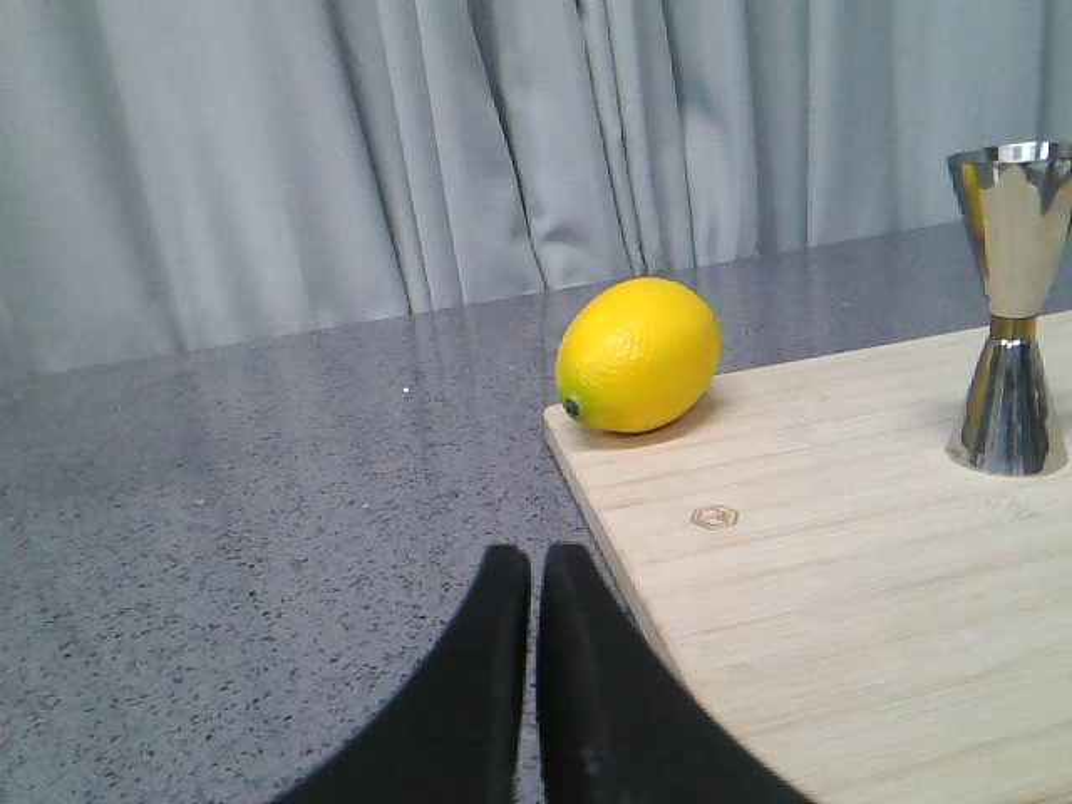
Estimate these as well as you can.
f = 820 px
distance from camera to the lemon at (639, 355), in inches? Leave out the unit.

14

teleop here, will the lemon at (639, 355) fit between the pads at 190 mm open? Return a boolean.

true

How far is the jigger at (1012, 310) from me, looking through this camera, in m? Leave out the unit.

0.30

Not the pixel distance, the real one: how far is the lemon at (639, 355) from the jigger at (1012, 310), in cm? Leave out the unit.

14

